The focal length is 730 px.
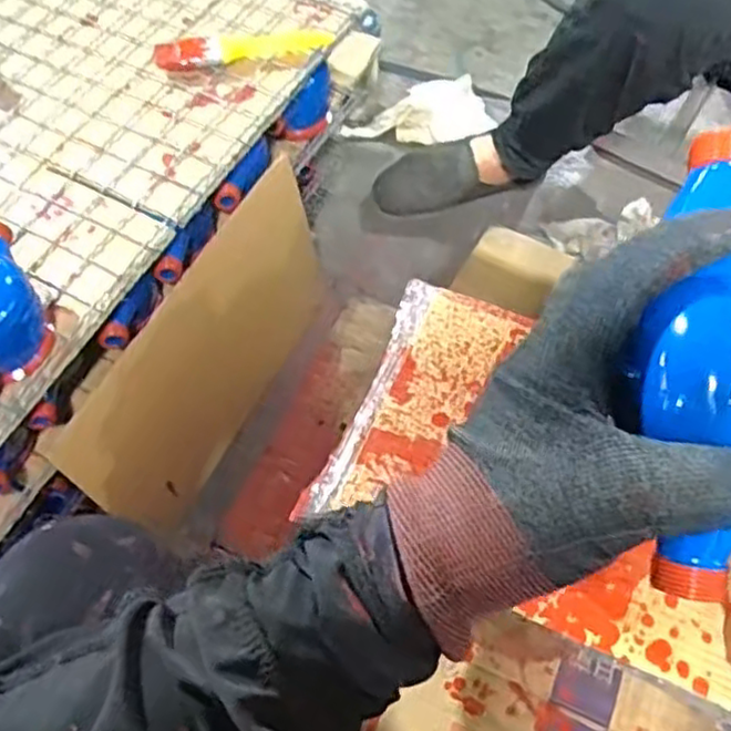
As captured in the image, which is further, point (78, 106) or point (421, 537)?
point (78, 106)

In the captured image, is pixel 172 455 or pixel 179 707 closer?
pixel 179 707

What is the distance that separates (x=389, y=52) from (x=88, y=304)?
779 millimetres

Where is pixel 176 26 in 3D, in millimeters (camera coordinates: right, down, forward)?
(-200, -360, 779)

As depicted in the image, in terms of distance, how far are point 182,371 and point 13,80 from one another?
0.333 meters

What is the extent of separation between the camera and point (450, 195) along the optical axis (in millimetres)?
1011

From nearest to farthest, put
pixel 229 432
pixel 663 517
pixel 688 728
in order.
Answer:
pixel 663 517
pixel 688 728
pixel 229 432

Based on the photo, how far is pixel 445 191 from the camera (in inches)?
39.61

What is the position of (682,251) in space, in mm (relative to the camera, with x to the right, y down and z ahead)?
(98, -35, 227)

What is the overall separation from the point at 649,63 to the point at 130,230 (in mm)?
477

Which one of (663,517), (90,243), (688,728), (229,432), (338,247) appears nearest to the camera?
(663,517)

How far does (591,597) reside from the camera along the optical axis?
21.44 inches

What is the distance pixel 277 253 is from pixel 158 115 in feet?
0.610

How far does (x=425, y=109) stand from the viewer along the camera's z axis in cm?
112.3

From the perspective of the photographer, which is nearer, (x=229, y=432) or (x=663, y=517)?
(x=663, y=517)

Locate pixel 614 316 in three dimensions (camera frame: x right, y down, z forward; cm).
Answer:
(7.8, -1.6, 23.1)

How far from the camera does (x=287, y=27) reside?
774mm

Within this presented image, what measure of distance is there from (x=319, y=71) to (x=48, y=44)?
0.280 m

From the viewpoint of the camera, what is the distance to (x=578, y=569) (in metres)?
0.225

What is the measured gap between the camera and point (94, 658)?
24.4 cm

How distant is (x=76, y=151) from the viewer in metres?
0.686

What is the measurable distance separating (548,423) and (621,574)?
0.376 meters

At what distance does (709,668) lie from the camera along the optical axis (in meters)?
0.524
